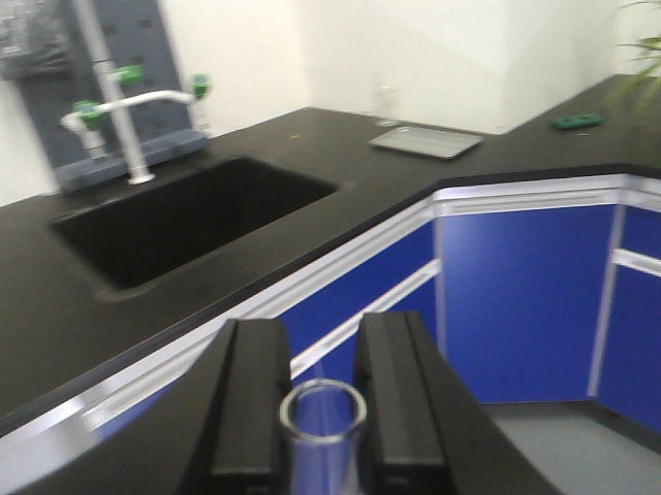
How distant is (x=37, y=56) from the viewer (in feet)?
3.577

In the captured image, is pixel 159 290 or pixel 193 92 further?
pixel 193 92

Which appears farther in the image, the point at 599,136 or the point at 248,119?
the point at 248,119

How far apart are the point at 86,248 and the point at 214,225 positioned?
32.2 centimetres

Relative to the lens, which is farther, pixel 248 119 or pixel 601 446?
pixel 248 119

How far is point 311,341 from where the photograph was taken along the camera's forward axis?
0.957 meters

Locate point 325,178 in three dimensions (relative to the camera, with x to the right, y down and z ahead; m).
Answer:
(0.011, -0.108, 1.139)

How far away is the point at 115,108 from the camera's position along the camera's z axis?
116.0 cm

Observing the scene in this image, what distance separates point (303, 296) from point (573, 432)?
958mm

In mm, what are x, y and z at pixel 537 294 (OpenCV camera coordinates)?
(516, 160, 1222)

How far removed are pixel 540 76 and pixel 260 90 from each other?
31.60 inches

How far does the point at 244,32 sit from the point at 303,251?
907mm

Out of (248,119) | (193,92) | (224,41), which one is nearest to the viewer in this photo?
(193,92)

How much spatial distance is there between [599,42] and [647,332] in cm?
86.0

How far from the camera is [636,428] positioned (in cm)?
136.6

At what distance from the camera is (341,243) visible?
0.902 m

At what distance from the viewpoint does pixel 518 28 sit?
1182 millimetres

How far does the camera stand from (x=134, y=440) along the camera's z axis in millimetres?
77

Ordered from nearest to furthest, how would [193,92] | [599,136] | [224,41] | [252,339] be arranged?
1. [252,339]
2. [193,92]
3. [599,136]
4. [224,41]

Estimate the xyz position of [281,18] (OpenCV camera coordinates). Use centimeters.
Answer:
(-12.2, -64.6, 157.3)

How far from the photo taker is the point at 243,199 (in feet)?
4.557

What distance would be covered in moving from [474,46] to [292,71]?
642mm

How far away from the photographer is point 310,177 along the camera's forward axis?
1.160 metres
